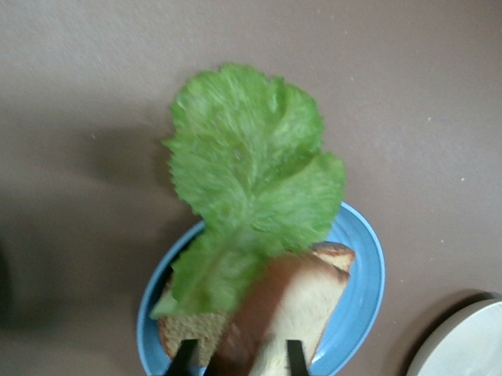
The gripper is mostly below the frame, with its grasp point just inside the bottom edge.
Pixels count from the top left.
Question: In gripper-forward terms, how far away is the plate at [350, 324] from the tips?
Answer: 15.8 cm

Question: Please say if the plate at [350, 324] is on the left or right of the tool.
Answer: Right

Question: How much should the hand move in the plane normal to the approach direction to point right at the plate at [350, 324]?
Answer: Right by 8.8 cm, then down by 4.3 cm

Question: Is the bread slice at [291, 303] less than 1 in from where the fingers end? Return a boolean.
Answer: False

